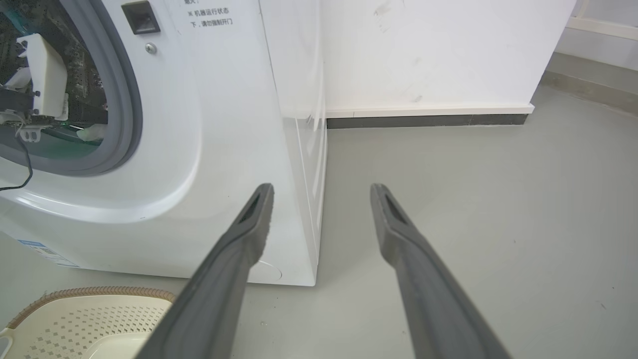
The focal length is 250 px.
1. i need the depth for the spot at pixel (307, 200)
approx. 14.3 inches
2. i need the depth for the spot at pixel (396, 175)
approx. 28.3 inches
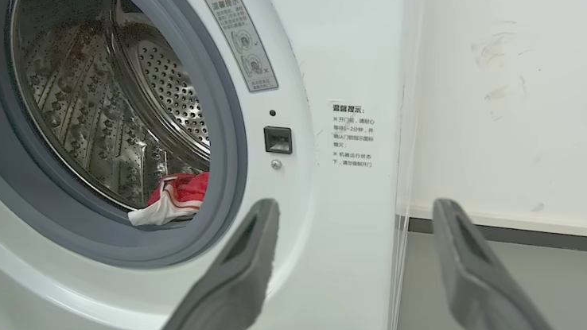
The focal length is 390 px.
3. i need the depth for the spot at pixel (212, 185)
approx. 14.6 inches
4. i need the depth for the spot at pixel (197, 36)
approx. 12.4 inches
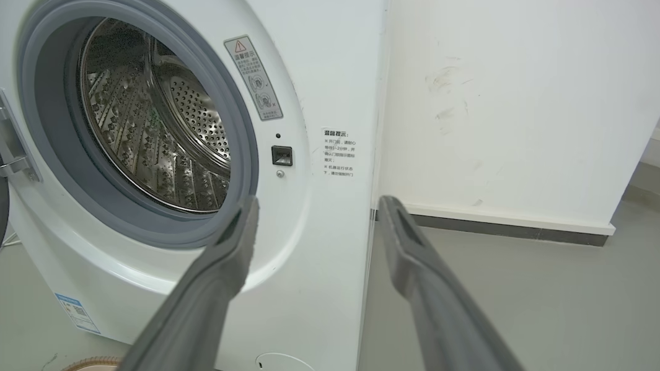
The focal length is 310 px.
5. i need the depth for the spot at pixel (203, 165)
approx. 31.6 inches
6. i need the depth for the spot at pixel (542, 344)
approx. 26.0 inches
